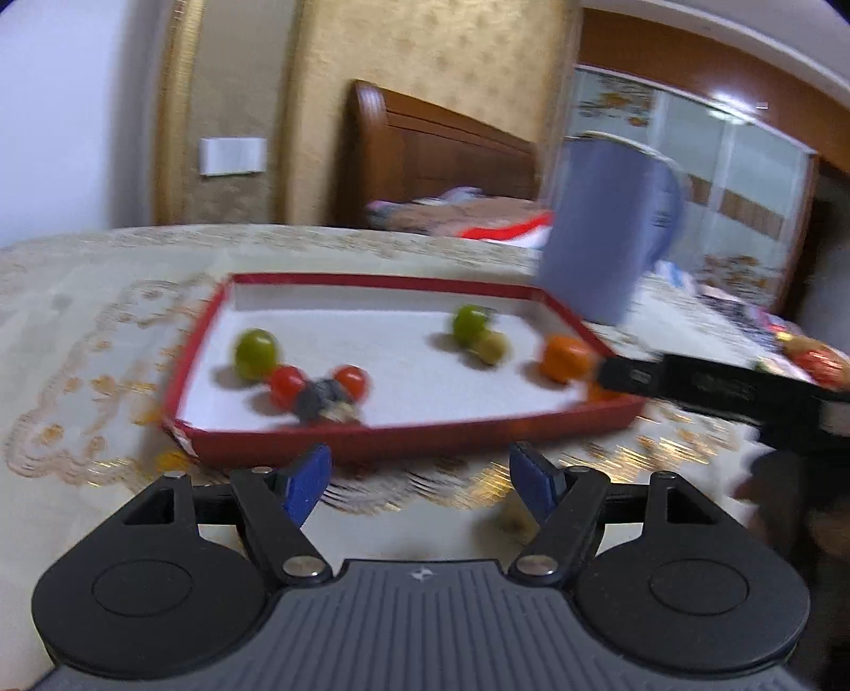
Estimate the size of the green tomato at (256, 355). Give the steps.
Physical size ≈ 3.6 cm
Endpoints: (256, 328), (256, 384)
Size in pixels = 384 − 328 = 56 px
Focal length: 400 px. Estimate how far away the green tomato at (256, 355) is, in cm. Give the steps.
Distance = focal length × physical size / size in pixels = 400 × 3.6 / 56 = 25.7 cm
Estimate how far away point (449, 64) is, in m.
1.41
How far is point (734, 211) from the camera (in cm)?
247.5
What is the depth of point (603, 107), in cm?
284.7
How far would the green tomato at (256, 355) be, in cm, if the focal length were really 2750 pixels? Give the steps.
Distance = focal length × physical size / size in pixels = 2750 × 3.6 / 56 = 176.8 cm
